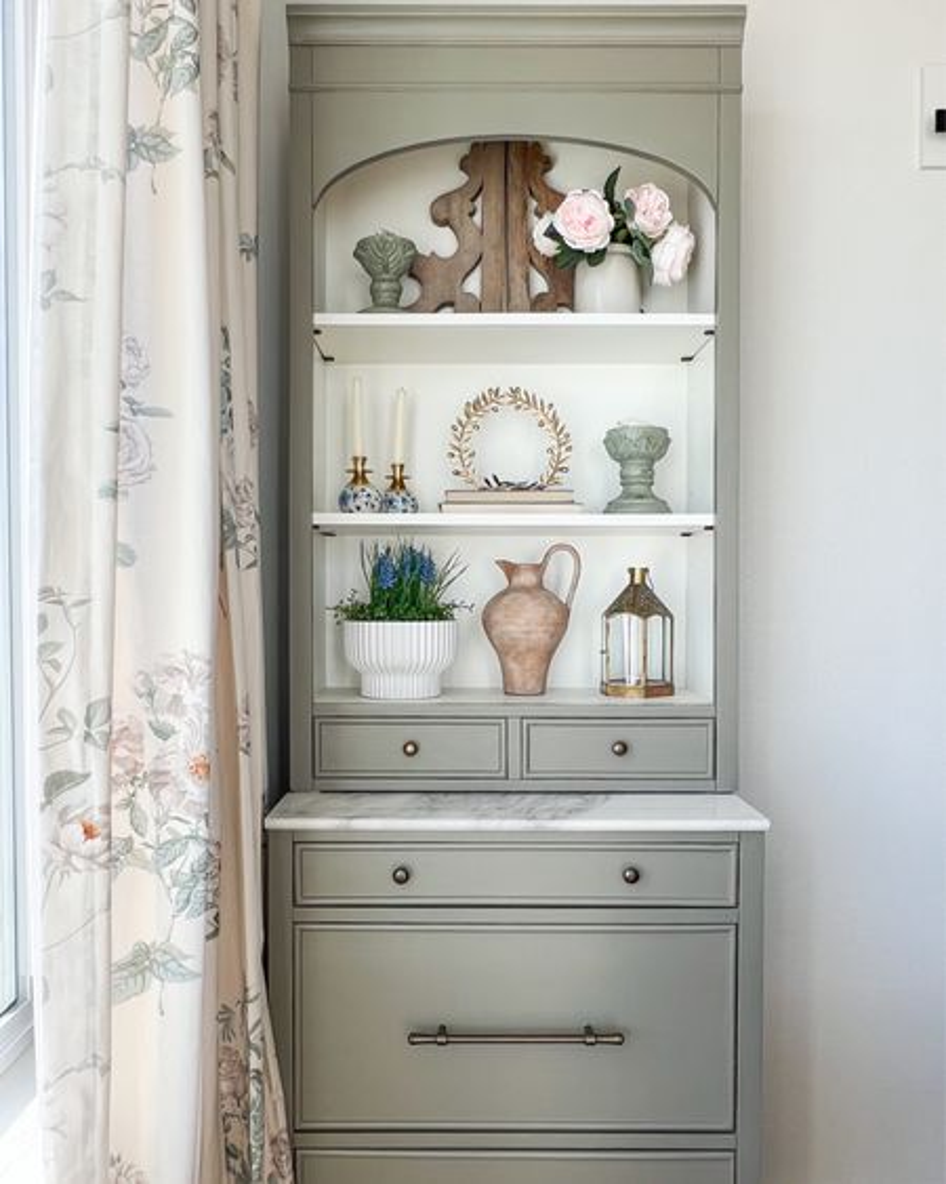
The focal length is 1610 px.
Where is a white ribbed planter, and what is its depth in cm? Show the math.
Position in the image: (400, 655)
Endpoints: (345, 655), (455, 657)
Span in the image = sqrt((455 - 345)^2 + (657 - 655)^2) = 110 px
True span: about 17.7 cm
Distance = focal length * true span / span in the image = 1610 * 17.7 / 110 = 259.1 cm
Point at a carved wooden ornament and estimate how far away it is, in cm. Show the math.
Position in the image: (495, 236)
Endpoints: (476, 312), (516, 141)
Span in the image = sqrt((516 - 476)^2 + (312 - 141)^2) = 176 px
True span: about 29.8 cm
Distance = focal length * true span / span in the image = 1610 * 29.8 / 176 = 272.6 cm
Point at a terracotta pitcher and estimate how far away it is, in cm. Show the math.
Position in the image: (528, 621)
Endpoints: (513, 692), (549, 547)
Span in the image = sqrt((549 - 513)^2 + (692 - 547)^2) = 149 px
True span: about 24.7 cm
Distance = focal length * true span / span in the image = 1610 * 24.7 / 149 = 266.9 cm
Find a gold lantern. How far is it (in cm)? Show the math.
Position in the image: (638, 642)
Endpoints: (635, 697), (640, 568)
Span in the image = sqrt((640 - 635)^2 + (697 - 568)^2) = 129 px
True span: about 21.4 cm
Distance = focal length * true span / span in the image = 1610 * 21.4 / 129 = 267.1 cm
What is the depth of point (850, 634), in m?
2.843
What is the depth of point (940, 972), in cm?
285.5
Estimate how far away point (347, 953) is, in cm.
243.7
